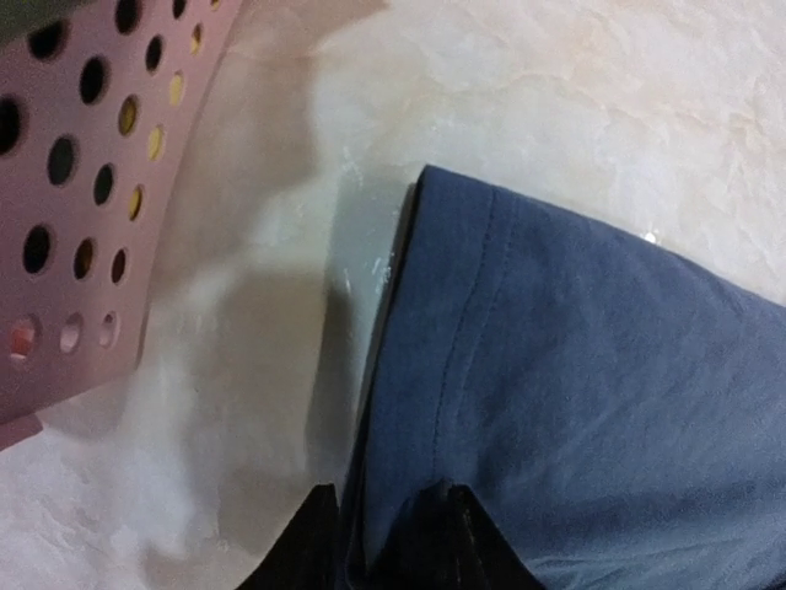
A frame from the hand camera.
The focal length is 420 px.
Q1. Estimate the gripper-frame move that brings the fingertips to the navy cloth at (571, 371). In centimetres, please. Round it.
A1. 5 to the right, 2 up, 2 forward

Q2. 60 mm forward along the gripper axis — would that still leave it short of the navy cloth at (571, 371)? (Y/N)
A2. N

